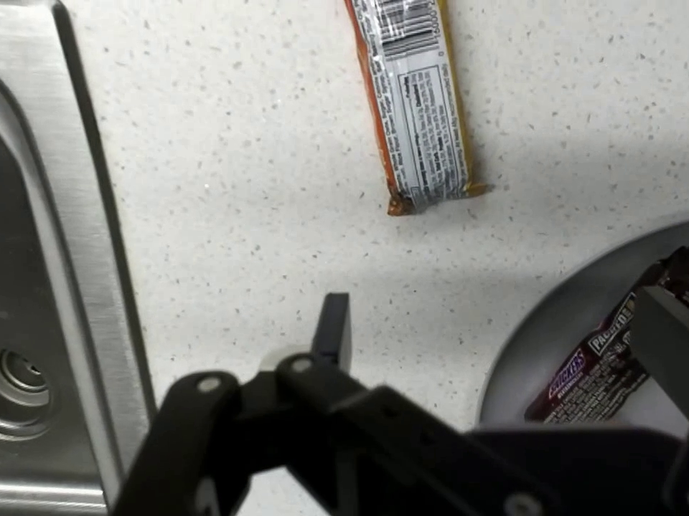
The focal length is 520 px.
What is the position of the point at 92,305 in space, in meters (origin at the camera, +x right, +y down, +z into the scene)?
(-0.143, 0.027, 0.315)

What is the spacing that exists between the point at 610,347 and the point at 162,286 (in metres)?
0.243

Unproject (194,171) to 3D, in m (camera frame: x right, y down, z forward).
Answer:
(-0.076, -0.045, 0.277)

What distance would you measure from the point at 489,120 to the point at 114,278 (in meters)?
0.220

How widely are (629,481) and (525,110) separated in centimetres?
20.0

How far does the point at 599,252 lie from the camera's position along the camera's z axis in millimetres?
265

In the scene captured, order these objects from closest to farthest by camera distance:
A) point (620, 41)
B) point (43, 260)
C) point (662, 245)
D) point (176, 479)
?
1. point (176, 479)
2. point (620, 41)
3. point (662, 245)
4. point (43, 260)

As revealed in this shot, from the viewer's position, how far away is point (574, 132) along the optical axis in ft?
0.799

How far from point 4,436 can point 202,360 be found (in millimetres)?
354

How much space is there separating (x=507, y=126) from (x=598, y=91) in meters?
0.045

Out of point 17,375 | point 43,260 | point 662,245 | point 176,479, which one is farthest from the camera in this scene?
point 17,375

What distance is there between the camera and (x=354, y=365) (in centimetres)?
31.0

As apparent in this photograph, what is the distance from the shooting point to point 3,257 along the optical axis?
46.6 centimetres

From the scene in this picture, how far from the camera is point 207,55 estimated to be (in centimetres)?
25.4

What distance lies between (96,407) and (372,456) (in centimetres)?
30.9

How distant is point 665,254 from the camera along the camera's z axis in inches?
9.97

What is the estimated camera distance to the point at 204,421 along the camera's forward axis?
0.321 feet

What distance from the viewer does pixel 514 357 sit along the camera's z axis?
28.2 cm

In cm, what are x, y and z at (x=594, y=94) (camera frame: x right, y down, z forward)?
(11.8, -7.7, 23.6)

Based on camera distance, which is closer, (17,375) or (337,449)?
(337,449)

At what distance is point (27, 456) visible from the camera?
546mm

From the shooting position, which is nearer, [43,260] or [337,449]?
[337,449]

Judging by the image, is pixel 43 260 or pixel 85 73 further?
pixel 43 260
